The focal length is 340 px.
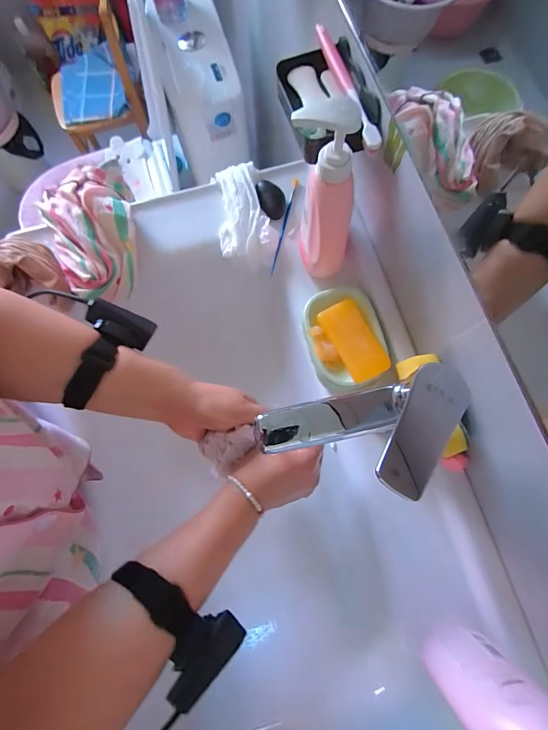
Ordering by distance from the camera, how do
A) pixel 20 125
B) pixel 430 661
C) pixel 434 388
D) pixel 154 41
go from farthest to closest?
pixel 20 125 > pixel 154 41 > pixel 430 661 > pixel 434 388

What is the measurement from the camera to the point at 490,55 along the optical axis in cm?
170.4

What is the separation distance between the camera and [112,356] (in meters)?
0.339

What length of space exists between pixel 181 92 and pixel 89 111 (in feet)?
2.522

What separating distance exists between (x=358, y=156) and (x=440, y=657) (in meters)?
0.542

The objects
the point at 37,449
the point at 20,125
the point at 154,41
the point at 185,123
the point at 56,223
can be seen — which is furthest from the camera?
the point at 20,125

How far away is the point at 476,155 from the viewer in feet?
1.588

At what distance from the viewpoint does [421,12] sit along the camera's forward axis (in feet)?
3.964

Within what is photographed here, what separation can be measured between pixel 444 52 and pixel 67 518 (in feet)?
8.277

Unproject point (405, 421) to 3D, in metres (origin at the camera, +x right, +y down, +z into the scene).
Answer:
(0.093, 0.040, 0.240)

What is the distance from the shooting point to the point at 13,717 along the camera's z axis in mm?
206

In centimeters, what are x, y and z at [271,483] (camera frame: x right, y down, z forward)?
(-0.2, 12.4, 35.5)

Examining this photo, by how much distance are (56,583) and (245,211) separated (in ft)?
1.616

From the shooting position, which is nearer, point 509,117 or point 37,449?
point 37,449

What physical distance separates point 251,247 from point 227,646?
46.2 centimetres

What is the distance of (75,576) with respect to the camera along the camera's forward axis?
0.359m

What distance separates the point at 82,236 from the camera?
1.445 feet

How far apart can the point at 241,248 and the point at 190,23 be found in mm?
644

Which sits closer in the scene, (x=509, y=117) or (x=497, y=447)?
(x=497, y=447)

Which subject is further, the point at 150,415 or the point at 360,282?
the point at 360,282

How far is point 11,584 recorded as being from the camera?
27.4cm

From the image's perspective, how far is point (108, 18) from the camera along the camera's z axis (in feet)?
3.497

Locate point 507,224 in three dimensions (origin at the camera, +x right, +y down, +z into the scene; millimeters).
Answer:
(257, -154, 375)
